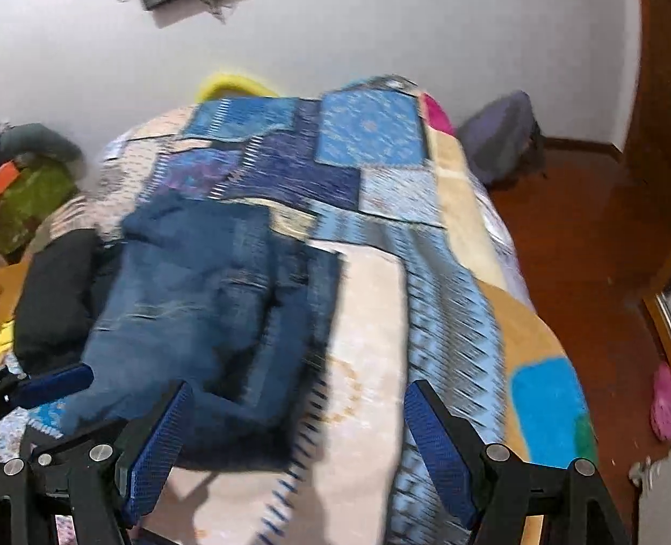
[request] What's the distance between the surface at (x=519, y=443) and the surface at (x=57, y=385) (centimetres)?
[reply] approximately 31.5 centimeters
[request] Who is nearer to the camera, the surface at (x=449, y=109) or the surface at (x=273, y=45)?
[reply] the surface at (x=273, y=45)
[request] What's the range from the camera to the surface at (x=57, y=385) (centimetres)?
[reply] approximately 13.8 centimeters
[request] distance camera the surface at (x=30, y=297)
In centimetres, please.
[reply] approximately 35.7 centimeters
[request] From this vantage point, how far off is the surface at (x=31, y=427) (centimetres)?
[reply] approximately 29.7 centimeters
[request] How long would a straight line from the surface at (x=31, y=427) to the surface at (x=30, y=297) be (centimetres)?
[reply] approximately 20.9 centimeters
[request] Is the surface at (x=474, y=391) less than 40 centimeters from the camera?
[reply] yes
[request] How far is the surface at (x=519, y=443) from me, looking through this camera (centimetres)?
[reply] approximately 19.3 centimeters
